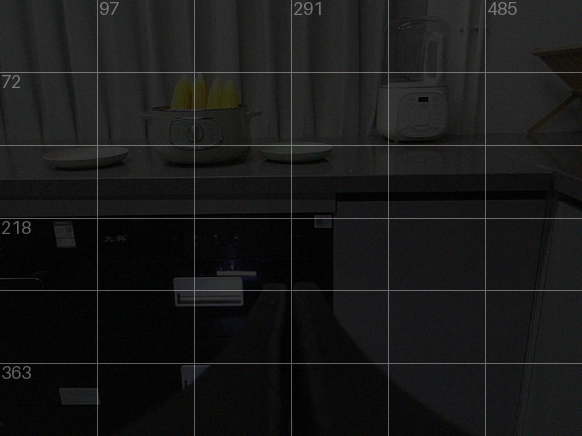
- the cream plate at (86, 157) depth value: 46.0 in
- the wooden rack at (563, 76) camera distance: 53.1 in
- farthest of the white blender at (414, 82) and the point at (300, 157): The white blender at (414, 82)
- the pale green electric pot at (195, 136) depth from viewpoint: 40.6 in
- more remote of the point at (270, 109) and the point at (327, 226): The point at (270, 109)
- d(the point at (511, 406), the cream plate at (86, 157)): 49.2 in
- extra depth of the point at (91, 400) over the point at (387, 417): 43.0 in
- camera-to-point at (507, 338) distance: 42.8 in
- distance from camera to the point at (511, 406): 45.0 in
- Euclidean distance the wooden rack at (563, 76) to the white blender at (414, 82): 17.1 in
